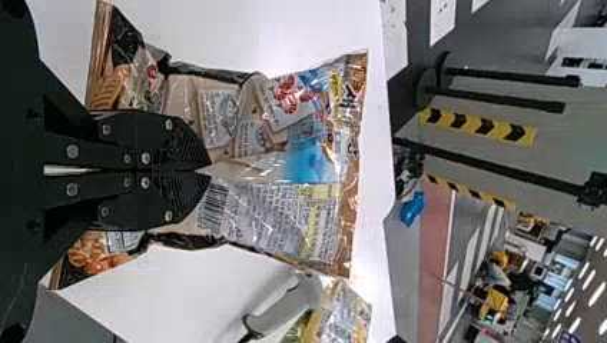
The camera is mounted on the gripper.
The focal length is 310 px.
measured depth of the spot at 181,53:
32.7 centimeters.
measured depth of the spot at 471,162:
154.7 centimeters.
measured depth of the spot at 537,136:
203.1 centimeters.
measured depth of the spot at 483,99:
208.5 centimeters.
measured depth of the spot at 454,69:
252.2 centimeters.
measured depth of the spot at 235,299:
51.0 centimeters.
